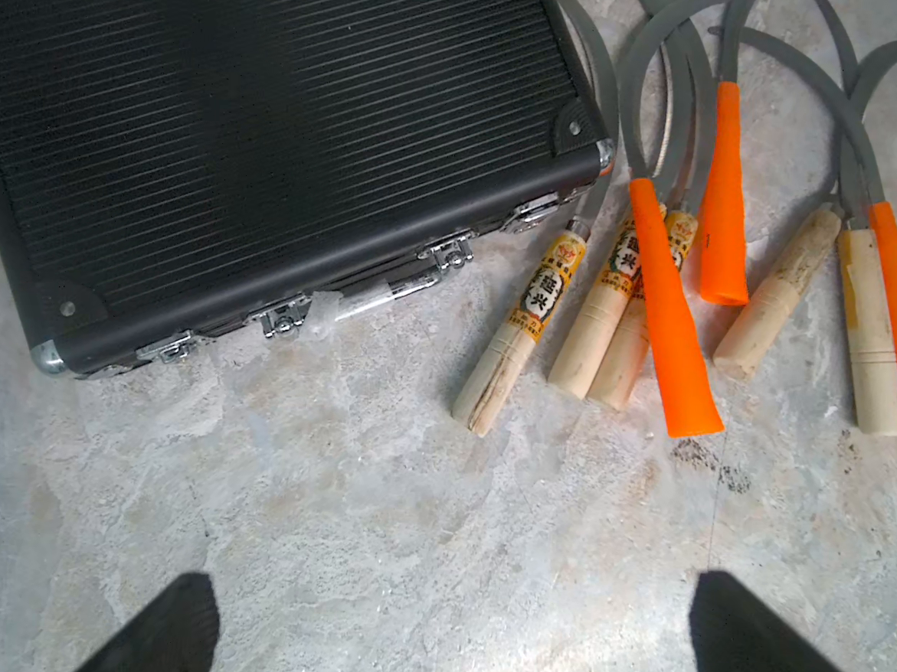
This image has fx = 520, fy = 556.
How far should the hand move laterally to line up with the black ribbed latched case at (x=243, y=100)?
Approximately 10.1 centimeters to the left.
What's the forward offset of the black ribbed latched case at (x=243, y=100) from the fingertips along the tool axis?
Still 20.2 centimeters.
